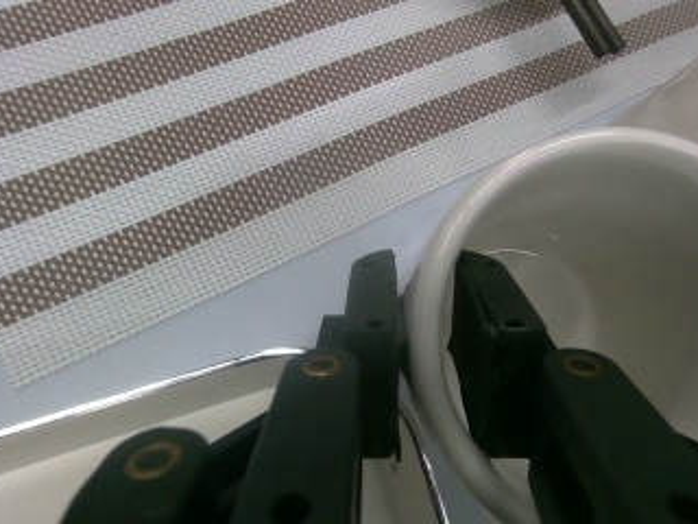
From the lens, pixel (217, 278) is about 12.7 cm away.
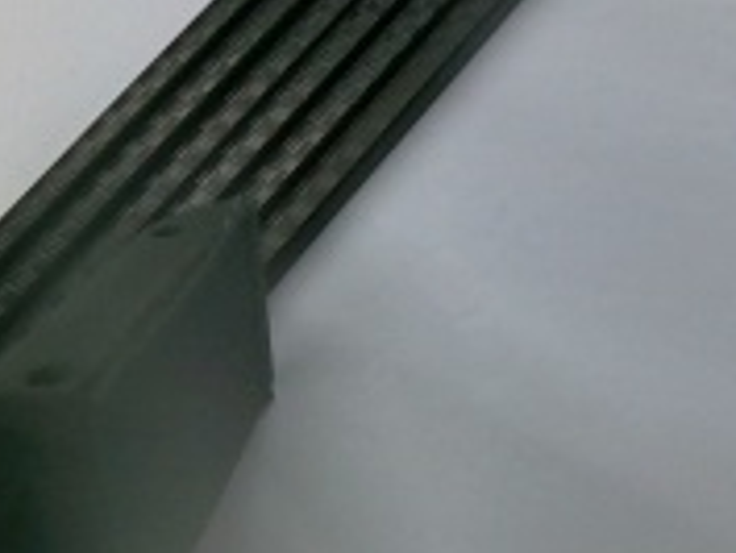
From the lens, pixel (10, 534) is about 6.8 cm away.
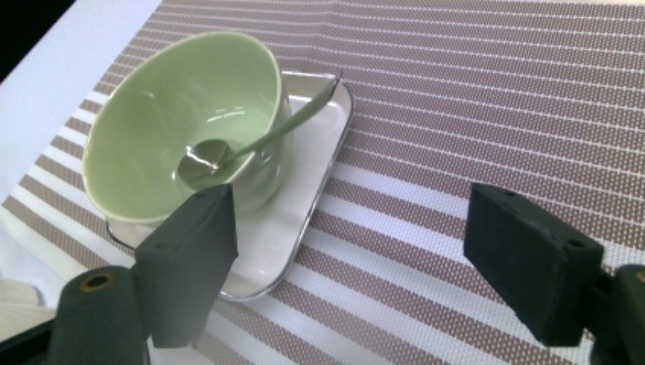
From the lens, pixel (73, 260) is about 24.4 cm away.
